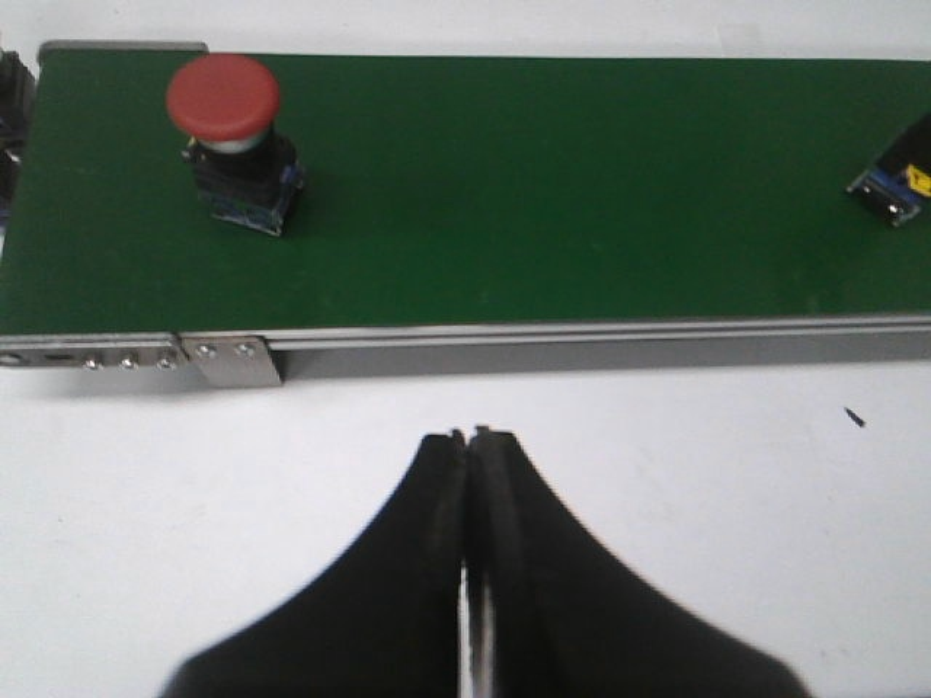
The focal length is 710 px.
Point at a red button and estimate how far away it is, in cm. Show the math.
Pixel: (221, 98)
Edges: (166, 97), (278, 97)
Span in the image = 278 - 166 = 112 px
Real span ≈ 3.8 cm
Distance = focal length · real span / span in the image = 710 · 3.8 / 112 = 24.1 cm
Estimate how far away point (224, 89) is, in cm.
25.7
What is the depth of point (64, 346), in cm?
28.8
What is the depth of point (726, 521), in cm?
35.4
